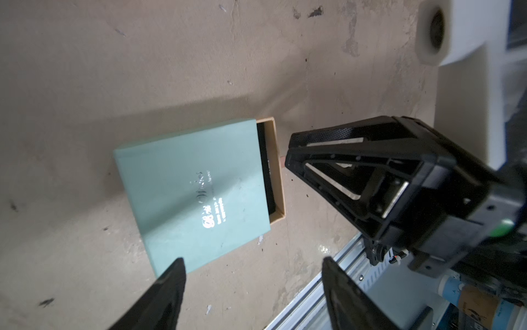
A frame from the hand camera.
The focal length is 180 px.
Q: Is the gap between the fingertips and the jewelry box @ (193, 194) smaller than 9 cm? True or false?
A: True
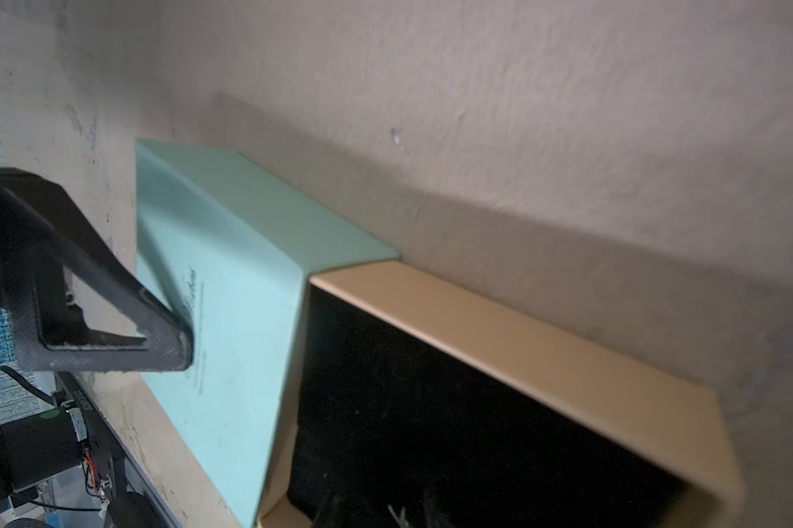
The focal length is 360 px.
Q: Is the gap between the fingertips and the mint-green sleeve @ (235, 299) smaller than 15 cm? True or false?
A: True
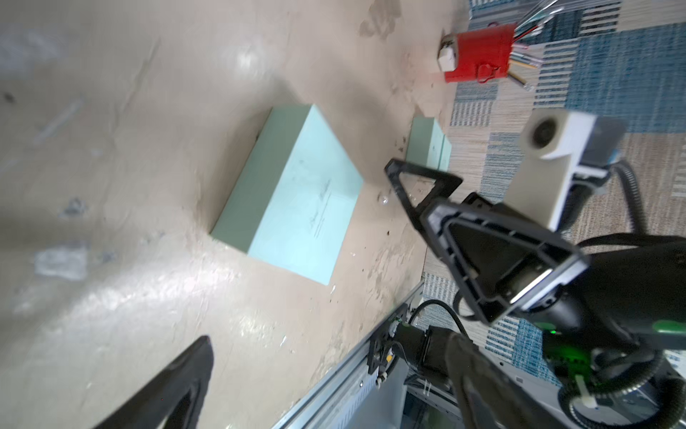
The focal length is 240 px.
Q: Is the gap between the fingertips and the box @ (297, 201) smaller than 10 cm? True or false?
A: True
